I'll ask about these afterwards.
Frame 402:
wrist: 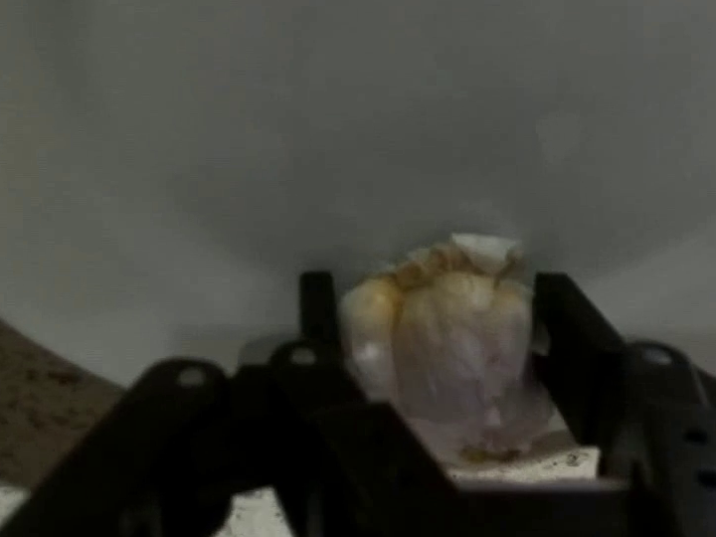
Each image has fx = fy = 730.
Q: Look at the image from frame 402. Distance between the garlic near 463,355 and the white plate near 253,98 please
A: 6.4 cm
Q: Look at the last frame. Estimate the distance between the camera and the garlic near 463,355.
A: 14.7 cm
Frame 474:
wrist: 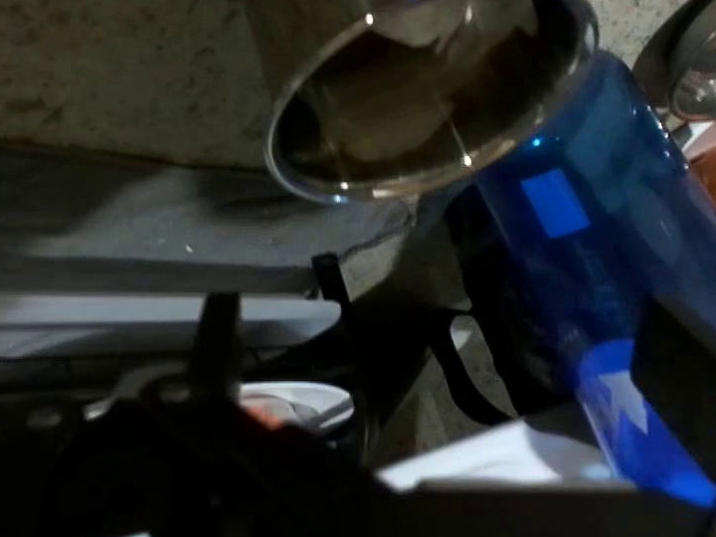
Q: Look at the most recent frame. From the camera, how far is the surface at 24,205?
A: 30.8 cm
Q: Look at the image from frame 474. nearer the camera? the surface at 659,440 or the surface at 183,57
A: the surface at 183,57
